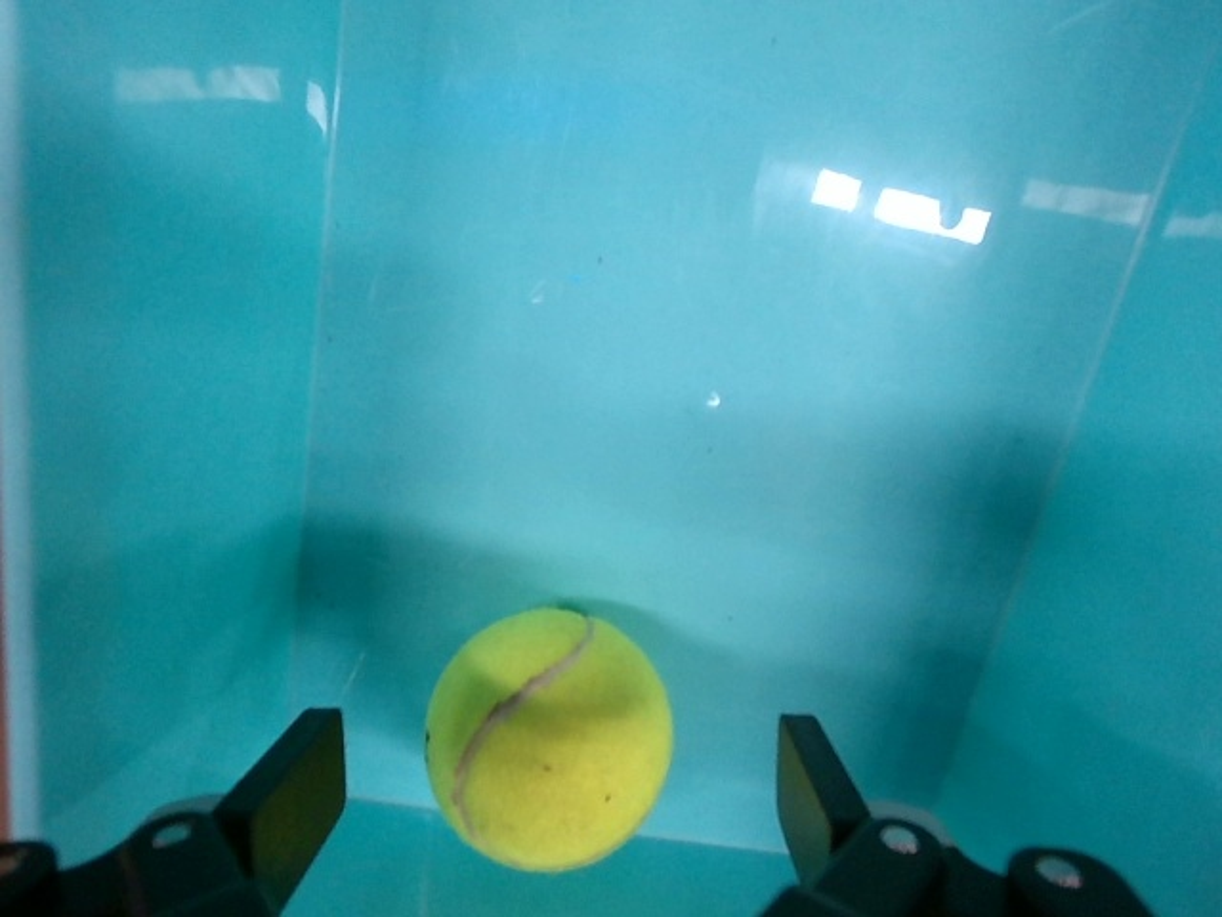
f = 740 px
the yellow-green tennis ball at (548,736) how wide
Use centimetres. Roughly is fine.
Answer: 6 centimeters
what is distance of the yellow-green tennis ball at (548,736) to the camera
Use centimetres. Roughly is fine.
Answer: 17 centimeters
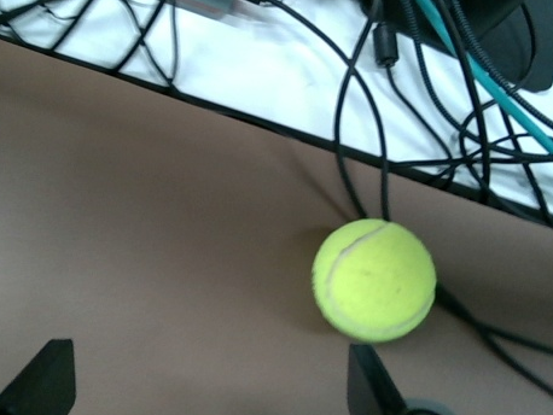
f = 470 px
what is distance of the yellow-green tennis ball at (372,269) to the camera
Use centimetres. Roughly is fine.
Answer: 24 centimeters
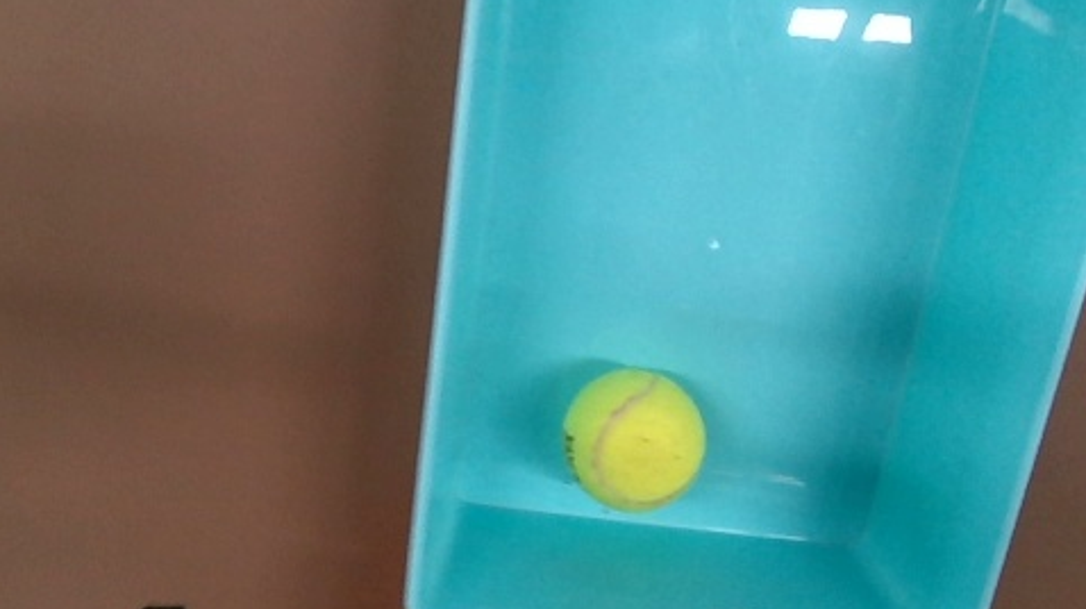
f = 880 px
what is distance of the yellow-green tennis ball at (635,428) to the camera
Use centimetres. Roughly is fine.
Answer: 39 centimeters
